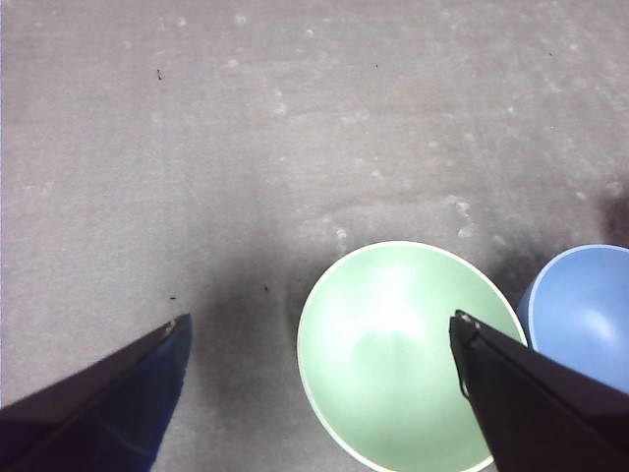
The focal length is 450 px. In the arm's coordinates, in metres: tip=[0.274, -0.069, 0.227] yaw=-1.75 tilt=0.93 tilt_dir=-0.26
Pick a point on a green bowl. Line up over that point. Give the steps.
Green bowl: at (378, 371)
Spot straight below the gripper: (291, 440)
Error right in the image ≈ 0.064 m
Error up in the image ≈ 0.048 m
Image right, in the arm's axes = (cos(yaw), sin(yaw)) = (cos(-1.75), sin(-1.75)) = (-0.178, -0.984)
Image up, in the arm's axes = (-sin(yaw), cos(yaw)) = (0.984, -0.178)
Move = error right × image right + error up × image up = 0.064 × (-0.178, -0.984) + 0.048 × (0.984, -0.178) = (0.036, -0.072) m
New position = tip + move = (0.274, -0.069) + (0.036, -0.072) = (0.310, -0.141) m
Distance to move = √(0.036² + (-0.072)²) = 0.080 m
Already lined up (within 0.02 m)? 0.080 ≥ 0.02, so no
